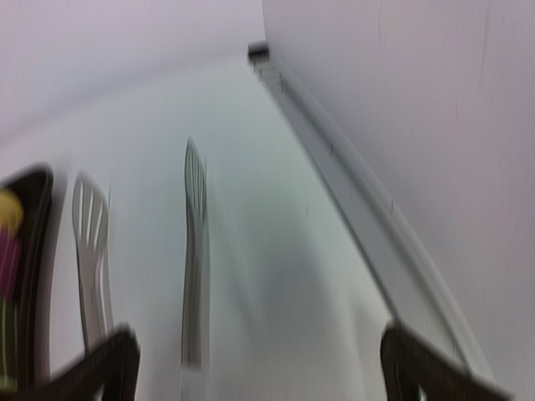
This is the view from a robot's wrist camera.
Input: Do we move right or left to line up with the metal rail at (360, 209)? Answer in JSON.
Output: {"estimate": "right"}
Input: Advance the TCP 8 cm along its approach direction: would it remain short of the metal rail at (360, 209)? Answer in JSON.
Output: {"estimate": true}
